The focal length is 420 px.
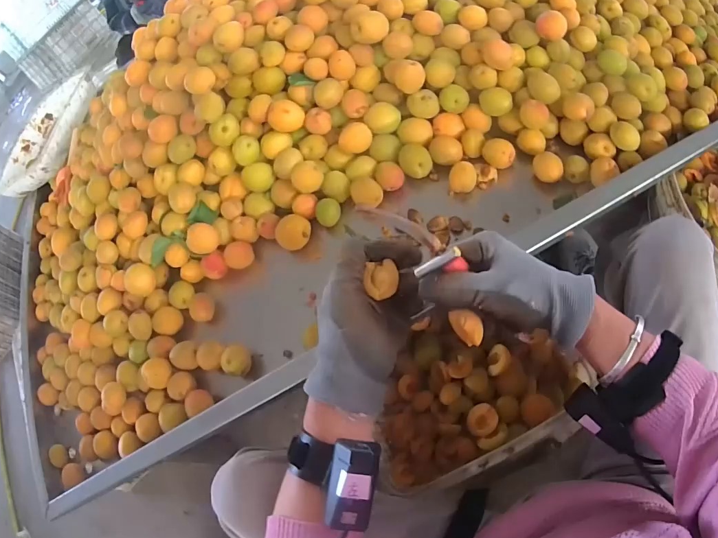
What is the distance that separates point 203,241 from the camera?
548mm

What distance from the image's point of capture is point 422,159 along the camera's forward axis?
20.44 inches

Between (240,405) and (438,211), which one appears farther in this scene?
(438,211)

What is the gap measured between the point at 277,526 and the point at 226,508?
10.1 centimetres

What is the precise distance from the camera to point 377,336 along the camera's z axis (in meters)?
0.338

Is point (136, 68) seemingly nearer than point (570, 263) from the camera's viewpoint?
Yes

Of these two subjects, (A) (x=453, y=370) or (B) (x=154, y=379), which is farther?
(A) (x=453, y=370)

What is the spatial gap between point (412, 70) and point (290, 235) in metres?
0.264

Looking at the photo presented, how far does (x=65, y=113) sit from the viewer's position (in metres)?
0.797

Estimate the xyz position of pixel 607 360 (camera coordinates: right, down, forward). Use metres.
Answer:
(0.193, 0.066, 0.282)

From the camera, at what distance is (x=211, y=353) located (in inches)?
19.64

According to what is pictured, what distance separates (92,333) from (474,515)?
58.5 cm

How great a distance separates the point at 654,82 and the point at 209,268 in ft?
2.200

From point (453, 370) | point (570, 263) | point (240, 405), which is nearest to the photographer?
point (240, 405)

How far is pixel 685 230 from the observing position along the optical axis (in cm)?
34.7

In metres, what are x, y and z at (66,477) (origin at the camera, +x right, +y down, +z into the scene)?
(-0.464, 0.303, 0.480)

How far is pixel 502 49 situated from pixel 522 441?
1.716 ft

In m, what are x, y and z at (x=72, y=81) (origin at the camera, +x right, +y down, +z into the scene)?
(-0.794, -0.555, 0.894)

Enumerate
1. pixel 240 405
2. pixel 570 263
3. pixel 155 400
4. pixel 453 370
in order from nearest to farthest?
pixel 240 405 → pixel 155 400 → pixel 453 370 → pixel 570 263

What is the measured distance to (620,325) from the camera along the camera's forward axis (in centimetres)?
27.7

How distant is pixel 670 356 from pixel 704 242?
164mm

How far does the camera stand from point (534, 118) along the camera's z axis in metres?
0.485

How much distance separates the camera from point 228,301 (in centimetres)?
58.8
